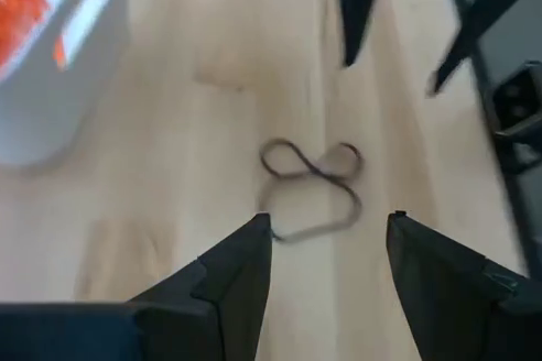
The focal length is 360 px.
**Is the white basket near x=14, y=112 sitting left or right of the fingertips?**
left

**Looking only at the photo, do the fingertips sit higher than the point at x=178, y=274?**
yes

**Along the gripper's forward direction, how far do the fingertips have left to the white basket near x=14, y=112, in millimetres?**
41 millimetres

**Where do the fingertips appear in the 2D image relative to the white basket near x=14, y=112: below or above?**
below

